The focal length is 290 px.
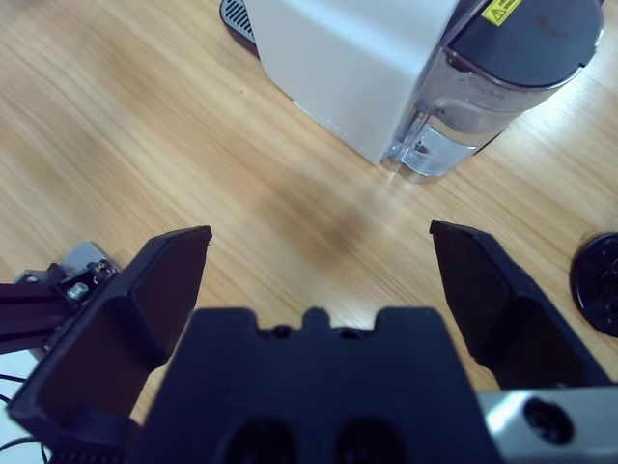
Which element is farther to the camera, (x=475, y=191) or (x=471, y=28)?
(x=475, y=191)

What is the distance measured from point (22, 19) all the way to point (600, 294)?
2.632 ft

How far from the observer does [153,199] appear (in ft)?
1.067

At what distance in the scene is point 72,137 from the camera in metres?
0.339

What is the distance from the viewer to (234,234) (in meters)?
0.317

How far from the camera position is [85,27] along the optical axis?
0.361 m

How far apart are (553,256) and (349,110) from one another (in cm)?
26.7

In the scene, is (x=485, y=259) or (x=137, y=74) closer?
(x=485, y=259)

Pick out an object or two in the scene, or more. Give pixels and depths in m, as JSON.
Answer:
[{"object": "machine", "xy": [356, 59], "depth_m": 0.207}, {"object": "disc", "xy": [599, 284], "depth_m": 0.292}]

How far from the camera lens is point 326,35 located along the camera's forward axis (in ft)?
0.693

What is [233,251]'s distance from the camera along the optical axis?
31.5 centimetres

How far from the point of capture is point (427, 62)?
0.175 meters

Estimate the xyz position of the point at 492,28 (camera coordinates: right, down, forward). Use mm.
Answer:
(100, -123, 160)

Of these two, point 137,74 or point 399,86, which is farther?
point 137,74

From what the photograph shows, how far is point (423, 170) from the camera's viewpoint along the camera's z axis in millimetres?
293

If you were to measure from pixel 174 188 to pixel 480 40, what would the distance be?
30.9cm

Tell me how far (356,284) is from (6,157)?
17.82 inches

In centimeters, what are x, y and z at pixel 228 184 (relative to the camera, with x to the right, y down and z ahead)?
(-10.0, -6.9, 32.6)
